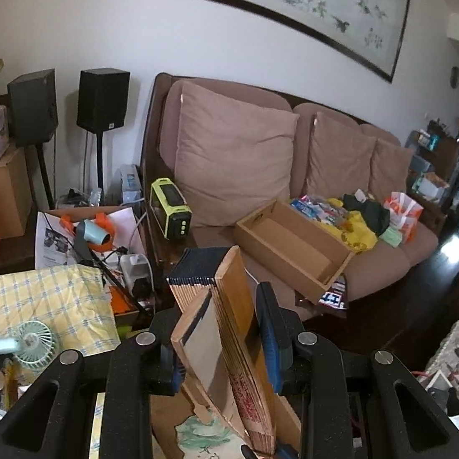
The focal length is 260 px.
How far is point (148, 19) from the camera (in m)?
0.761
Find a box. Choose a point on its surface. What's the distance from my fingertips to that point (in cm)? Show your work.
Where the fingertips would meet: at (224, 291), depth ≈ 13.1 cm
Box: at (290, 244), depth ≈ 93.0 cm
Forward = object depth − fingertip depth = 93.0 − 13.1 = 79.9 cm
Right of the fingertips ≈ 24.2 cm
Down from the fingertips ≈ 3.9 cm
Distance = √(forward² + right² + down²) = √(79.9² + 24.2² + 3.9²) = 83.6 cm
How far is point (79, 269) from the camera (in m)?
0.438
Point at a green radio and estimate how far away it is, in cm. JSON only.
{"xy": [170, 209], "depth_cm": 57.1}
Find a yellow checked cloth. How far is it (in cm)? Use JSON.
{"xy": [68, 299], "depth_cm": 38.1}
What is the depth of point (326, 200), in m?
1.059
